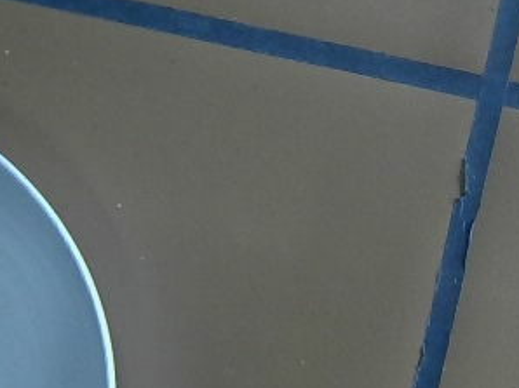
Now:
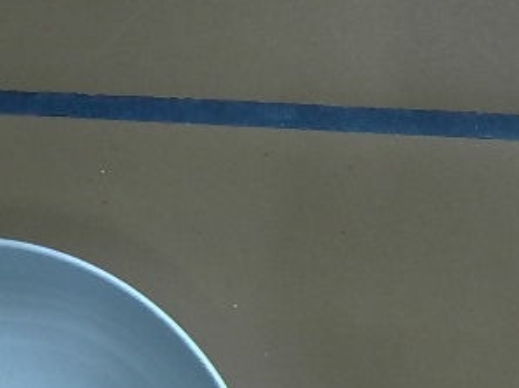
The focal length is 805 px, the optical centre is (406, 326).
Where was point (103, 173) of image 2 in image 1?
[7, 53]
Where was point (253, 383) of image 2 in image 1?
[125, 285]
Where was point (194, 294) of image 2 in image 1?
[79, 188]
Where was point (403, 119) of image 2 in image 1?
[312, 48]
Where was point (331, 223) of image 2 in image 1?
[227, 139]
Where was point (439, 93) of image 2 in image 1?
[352, 29]
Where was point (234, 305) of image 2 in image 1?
[118, 204]
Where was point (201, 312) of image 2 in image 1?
[84, 206]
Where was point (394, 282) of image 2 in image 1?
[280, 206]
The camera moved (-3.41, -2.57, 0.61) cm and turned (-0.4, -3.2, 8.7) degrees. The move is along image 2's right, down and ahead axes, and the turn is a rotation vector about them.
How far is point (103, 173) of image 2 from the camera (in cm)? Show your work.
In image 1: (7, 53)
Lens distortion: small
Without the rotation = (7, 53) rotated by (0.4, 3.2, -8.7) degrees = (25, 113)
Parallax in x = 25 - 103 = -78 px
Pixels from centre = 25 - 406 = -381 px
Depth = (focal length · move right - pixels from centre · move ahead) / parallax = (805 · (-3.41) - (-381) · 0.61) / (-78) = (-2745.05 - (-232.41)) / (-78) = -2512.64 / (-78) = 32.2 cm
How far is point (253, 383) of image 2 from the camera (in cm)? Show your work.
In image 1: (125, 285)
Lens distortion: small
Without the rotation = (125, 285) rotated by (0.4, 3.2, -8.7) degrees = (171, 319)
Parallax in x = 171 - 253 = -82 px
Pixels from centre = 171 - 406 = -235 px
Depth = (focal length · move right - pixels from centre · move ahead) / parallax = (805 · (-3.41) - (-235) · 0.61) / (-82) = (-2745.05 - (-143.35)) / (-82) = -2601.7 / (-82) = 31.7 cm
